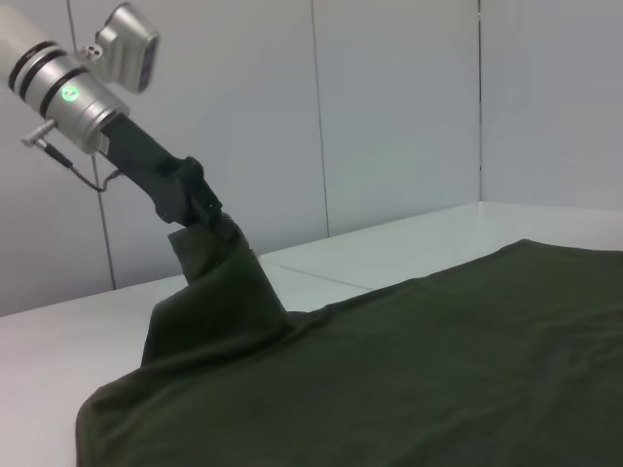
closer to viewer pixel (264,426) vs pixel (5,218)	pixel (264,426)
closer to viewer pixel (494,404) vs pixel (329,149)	pixel (494,404)
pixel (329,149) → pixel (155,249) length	363 mm
